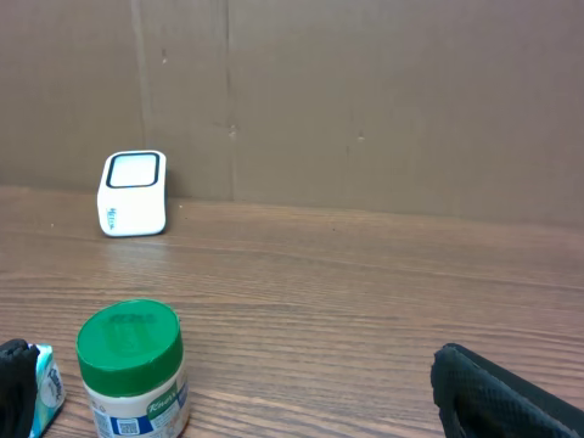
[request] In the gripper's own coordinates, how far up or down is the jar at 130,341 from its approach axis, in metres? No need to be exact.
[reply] Down by 0.10 m.
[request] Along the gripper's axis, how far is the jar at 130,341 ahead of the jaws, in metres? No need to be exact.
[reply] 0.12 m.
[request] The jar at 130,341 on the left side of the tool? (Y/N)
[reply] Y.
